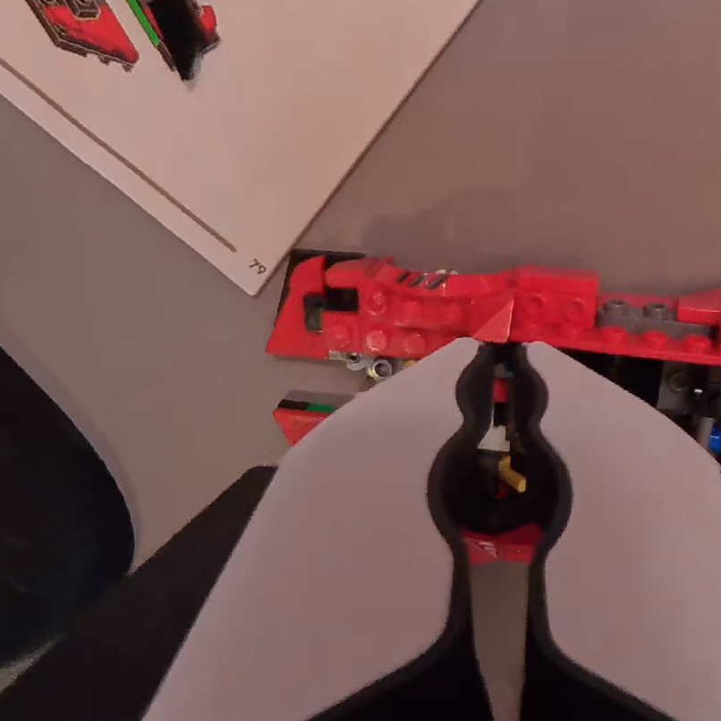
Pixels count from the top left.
depth reading for point <289, 696> (inches) ... 3
viewer distance to point <146, 44> (inches) ... 6
point <421, 354> distance from viewpoint (inches) ... 6
Distance (point <638, 370>, point <289, 696>) (inches) ... 4
point <48, 314> compared to point <638, 370>, nearer ... point <638, 370>
lens-to-point <351, 1> distance (inches) ... 6
point <661, 109> depth from viewpoint (inches) ... 5
real distance point <661, 109> to point <146, 44> (inches) ... 4
